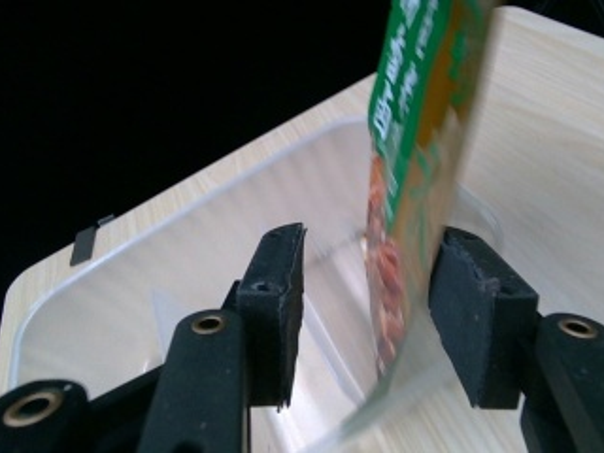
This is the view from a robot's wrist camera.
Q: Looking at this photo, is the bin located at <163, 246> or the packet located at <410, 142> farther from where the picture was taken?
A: the bin
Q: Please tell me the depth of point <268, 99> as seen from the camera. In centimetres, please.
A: 83.3 centimetres
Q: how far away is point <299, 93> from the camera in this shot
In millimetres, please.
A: 843 millimetres
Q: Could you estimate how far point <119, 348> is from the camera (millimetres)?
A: 283 millimetres
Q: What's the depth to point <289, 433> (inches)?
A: 9.4 inches
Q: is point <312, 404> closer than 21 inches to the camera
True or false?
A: true
